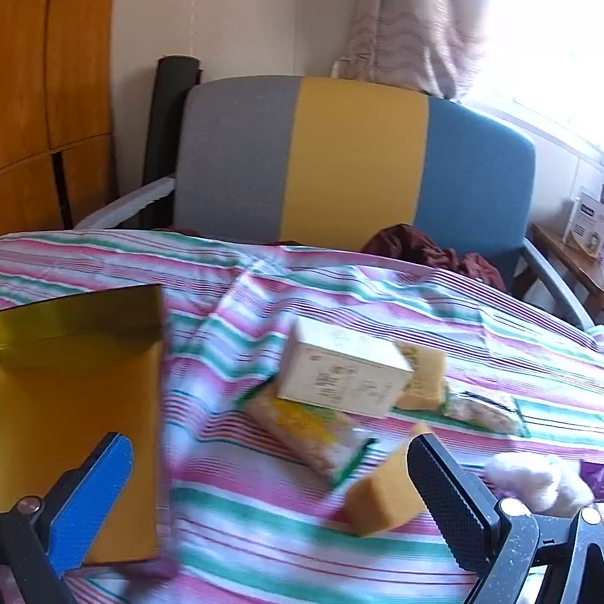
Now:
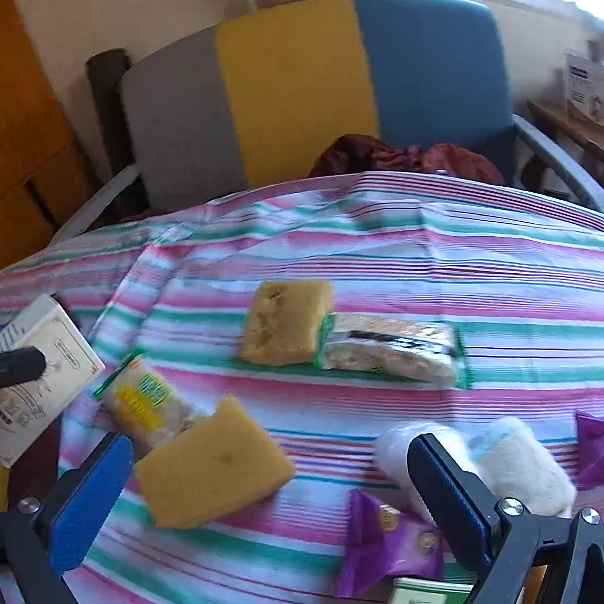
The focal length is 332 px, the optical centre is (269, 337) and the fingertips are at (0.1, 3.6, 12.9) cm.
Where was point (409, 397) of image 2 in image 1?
[489, 442]
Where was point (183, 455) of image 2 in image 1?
[399, 469]
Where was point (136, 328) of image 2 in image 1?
[247, 349]
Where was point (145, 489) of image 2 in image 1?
[378, 498]
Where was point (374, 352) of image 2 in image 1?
[478, 408]
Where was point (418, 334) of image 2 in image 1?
[499, 400]
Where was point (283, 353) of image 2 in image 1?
[419, 399]
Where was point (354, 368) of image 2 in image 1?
[458, 418]
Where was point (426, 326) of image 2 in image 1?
[501, 396]
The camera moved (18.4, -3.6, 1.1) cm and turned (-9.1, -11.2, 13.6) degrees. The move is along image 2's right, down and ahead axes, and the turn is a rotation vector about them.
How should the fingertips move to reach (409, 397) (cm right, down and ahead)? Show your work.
In image 1: (489, 442)
Lens distortion: too large to triangulate
Depth by eye ≈ 21.2 cm
Right of the camera ≈ 9.7 cm
Down from the camera ≈ 4.1 cm
Offset = (right, down, depth) - fingertips = (9.7, 4.1, 21.2) - (0.1, 3.6, 12.9) = (9.6, 0.5, 8.3) cm
Would closing now pinch that exact spot? no
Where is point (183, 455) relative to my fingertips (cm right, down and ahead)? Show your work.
In image 1: (399, 469)
Lens distortion: too large to triangulate
Depth by eye ≈ 16.5 cm
Right of the camera ≈ -4.6 cm
Down from the camera ≈ 6.3 cm
Offset = (right, down, depth) - fingertips = (-4.6, 6.3, 16.5) - (0.1, 3.6, 12.9) = (-4.7, 2.7, 3.6) cm
Would closing now pinch that exact spot? no
